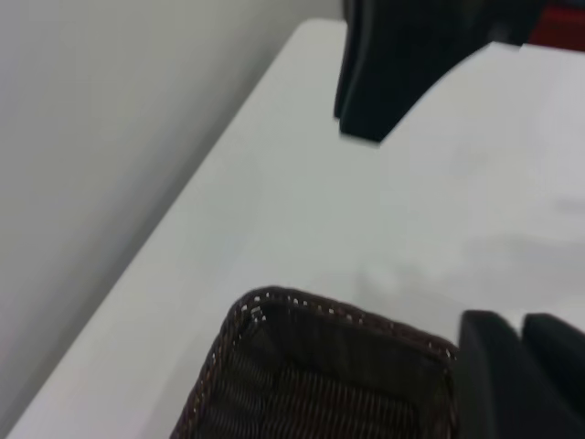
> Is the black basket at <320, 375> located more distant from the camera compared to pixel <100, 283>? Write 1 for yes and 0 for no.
0
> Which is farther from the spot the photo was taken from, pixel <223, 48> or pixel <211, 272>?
Pixel <223, 48>
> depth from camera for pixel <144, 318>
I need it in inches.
26.1 in
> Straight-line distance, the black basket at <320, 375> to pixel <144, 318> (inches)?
9.0 in
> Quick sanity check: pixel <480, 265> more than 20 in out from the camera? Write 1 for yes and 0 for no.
1
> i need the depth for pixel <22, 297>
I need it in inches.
27.2 in
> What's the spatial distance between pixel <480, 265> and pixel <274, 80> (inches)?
17.6 in
